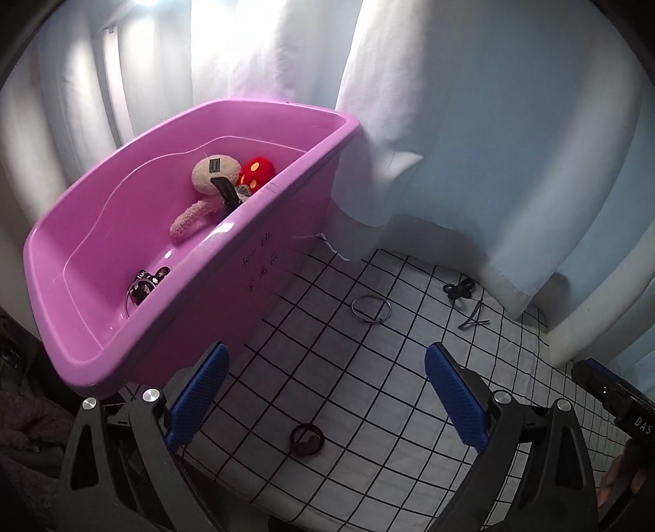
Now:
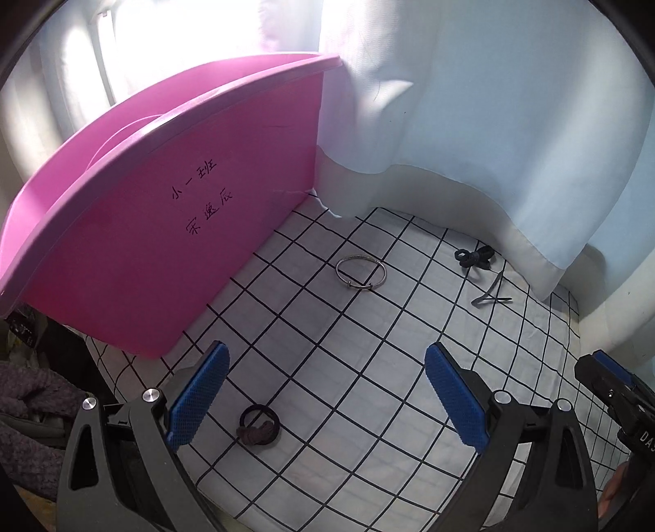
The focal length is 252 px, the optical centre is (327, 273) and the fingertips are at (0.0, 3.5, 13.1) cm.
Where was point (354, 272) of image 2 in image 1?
[366, 308]
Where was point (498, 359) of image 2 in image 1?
[481, 369]
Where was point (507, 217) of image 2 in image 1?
[486, 256]
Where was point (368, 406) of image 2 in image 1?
[388, 414]
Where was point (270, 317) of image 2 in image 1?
[302, 351]
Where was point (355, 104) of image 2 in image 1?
[370, 168]
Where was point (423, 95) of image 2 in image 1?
[426, 159]
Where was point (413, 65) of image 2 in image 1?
[425, 140]
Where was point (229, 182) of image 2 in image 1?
[277, 246]
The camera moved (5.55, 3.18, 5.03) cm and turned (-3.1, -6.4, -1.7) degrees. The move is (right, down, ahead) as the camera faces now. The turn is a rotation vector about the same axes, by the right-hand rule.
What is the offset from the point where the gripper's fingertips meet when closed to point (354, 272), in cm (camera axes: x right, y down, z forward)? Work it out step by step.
Same point in image 1: (366, 308)
Lens distortion: small
With the camera's turn undone = (366, 308) rotated by (3.1, 6.4, 1.7) degrees = (394, 296)
Disparity in x = 394 - 354 = 40 px
Pixels from centre = 394 - 327 = 67 px
Depth = (focal length * move right - pixels from centre * move ahead) / disparity = (252 * 5.55 - 67 * 5.03) / 40 = (1398.6 - 337.01) / 40 = 1061.59 / 40 = 26.5 cm
Right of the camera = (x - centre x) * depth / focal length = (354 - 327) * 26.5 / 252 = 2.8 cm
Down from the camera = (y - centre y) * depth / focal length = (272 - 273) * 26.5 / 252 = -0.1 cm
From the fingertips = (right, down, depth) - fingertips = (2.8, -0.1, 26.5) - (0.0, 3.5, 13.1) = (2.8, -3.6, 13.4) cm
Between the fingers? no
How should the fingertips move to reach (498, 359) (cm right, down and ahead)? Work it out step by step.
Same point in image 1: (481, 369)
Lens distortion: too large to triangulate
Depth by eye ~ 20.7 cm
Right of the camera ~ 17.9 cm
Down from the camera ~ 9.1 cm
From the fingertips = (right, down, depth) - fingertips = (17.9, 9.1, 20.7) - (0.0, 3.5, 13.1) = (17.9, 5.6, 7.6) cm
Between the fingers? no
